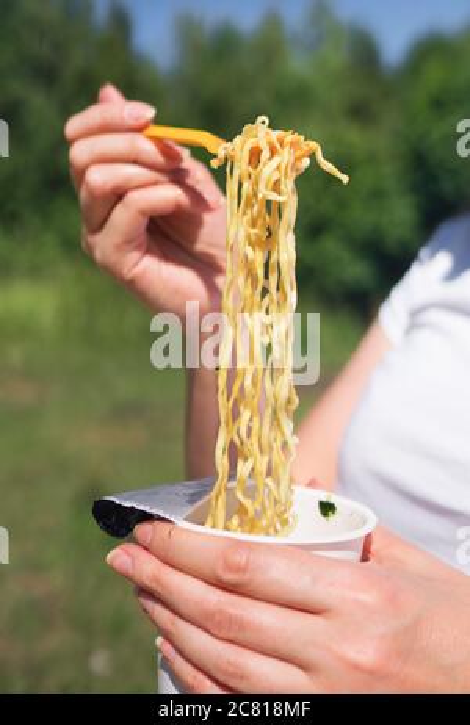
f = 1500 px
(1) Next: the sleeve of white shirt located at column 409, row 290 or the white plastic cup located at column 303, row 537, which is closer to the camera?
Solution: The white plastic cup
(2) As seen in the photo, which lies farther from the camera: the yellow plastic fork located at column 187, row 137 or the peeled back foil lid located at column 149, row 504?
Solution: The yellow plastic fork
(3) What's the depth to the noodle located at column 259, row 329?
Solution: 73.3 centimeters
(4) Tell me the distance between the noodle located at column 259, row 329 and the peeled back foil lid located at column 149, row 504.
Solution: 10.7 centimeters
